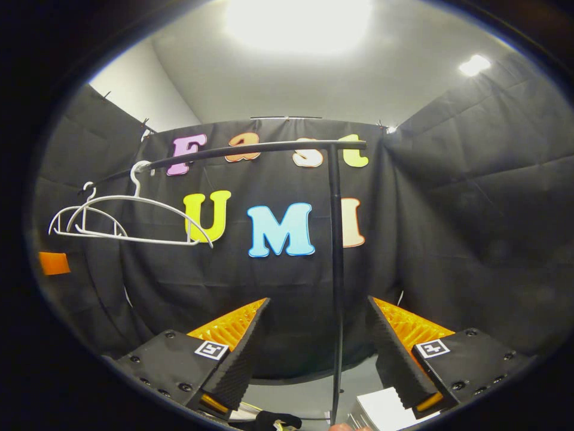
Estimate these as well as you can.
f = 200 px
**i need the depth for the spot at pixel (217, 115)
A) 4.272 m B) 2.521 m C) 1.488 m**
B

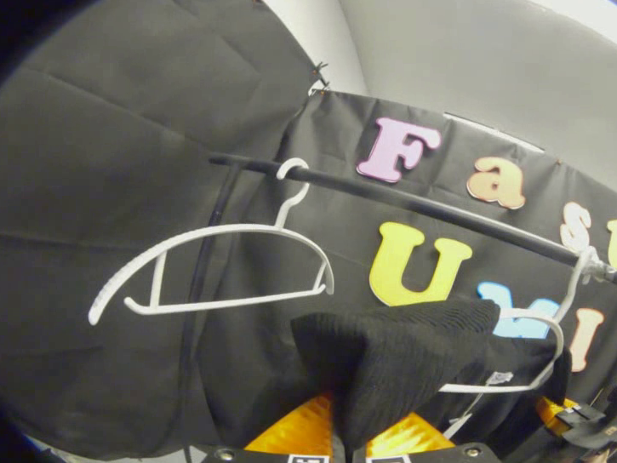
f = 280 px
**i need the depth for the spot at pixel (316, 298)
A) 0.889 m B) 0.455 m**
A

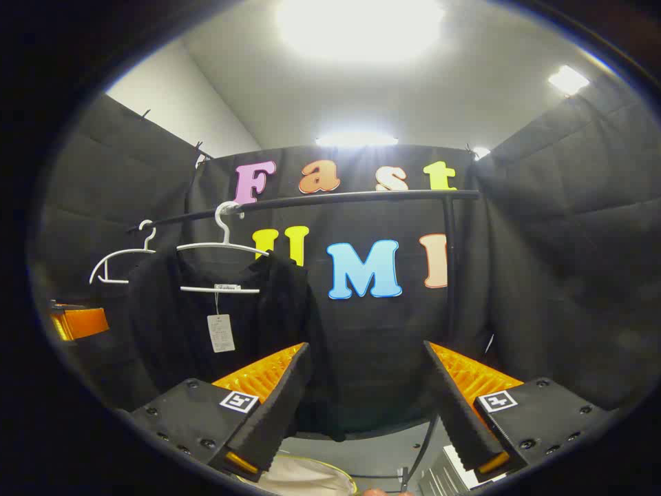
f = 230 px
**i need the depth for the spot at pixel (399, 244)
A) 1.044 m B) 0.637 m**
A

